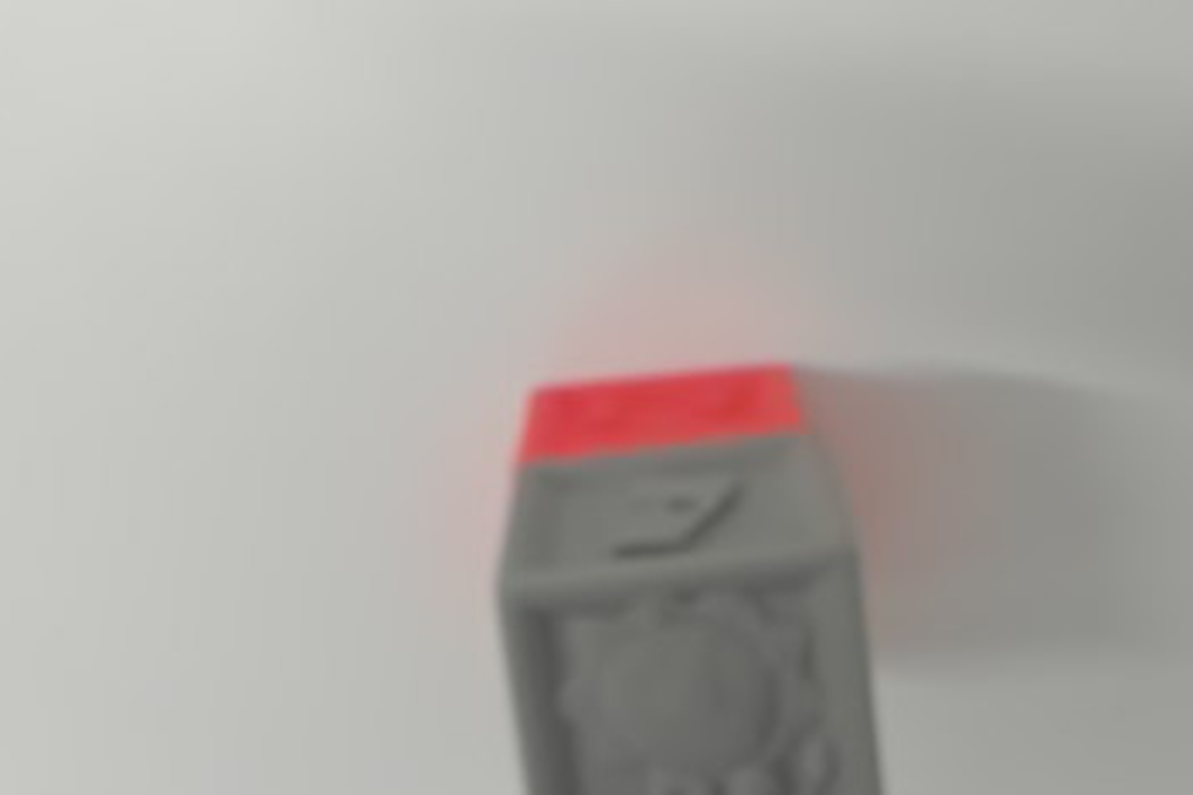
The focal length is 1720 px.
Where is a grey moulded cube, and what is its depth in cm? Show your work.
Position in the image: (684, 572)
Edges: (509, 649), (860, 610)
Size in pixels = √((860 − 509)² + (649 − 610)²) = 353 px
Actual size ≈ 5.2 cm
Distance = focal length × actual size ÷ size in pixels = 1720 × 5.2 ÷ 353 = 25.3 cm
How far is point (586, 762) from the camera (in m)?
0.261
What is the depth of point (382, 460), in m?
0.358
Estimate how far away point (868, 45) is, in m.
0.337
